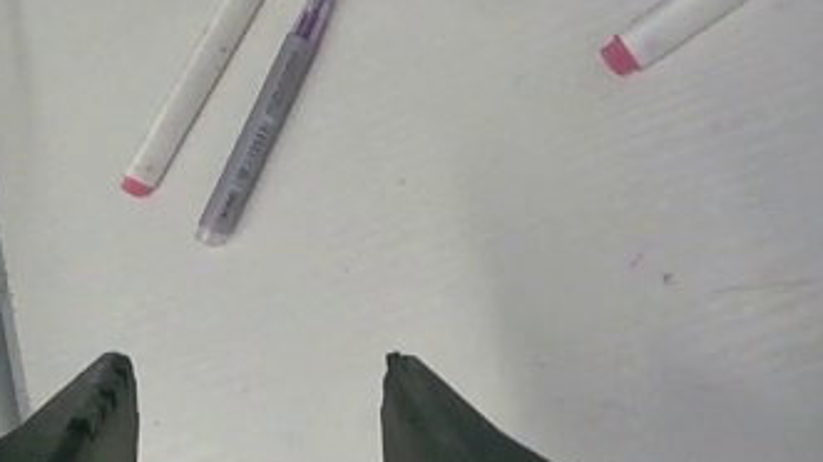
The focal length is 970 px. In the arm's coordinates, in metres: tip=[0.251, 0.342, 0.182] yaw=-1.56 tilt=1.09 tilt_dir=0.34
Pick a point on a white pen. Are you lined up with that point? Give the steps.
White pen: at (229, 23)
Spot straight below the gripper: (555, 375)
Error right in the image ≈ -0.112 m
Error up in the image ≈ 0.127 m
Image right, in the arm's axes = (cos(yaw), sin(yaw)) = (cos(-1.56), sin(-1.56)) = (0.011, -1.000)
Image up, in the arm's axes = (-sin(yaw), cos(yaw)) = (1.000, 0.011)
Move = error right · image right + error up · image up = -0.112 · (0.011, -1.000) + 0.127 · (1.000, 0.011) = (0.126, 0.113) m
Target = tip + move = (0.251, 0.342) + (0.126, 0.113) = (0.377, 0.455) m
Distance to move = √(0.126² + 0.113²) = 0.169 m
Lined up (within 0.02 m)? 0.169 ≥ 0.02, so no
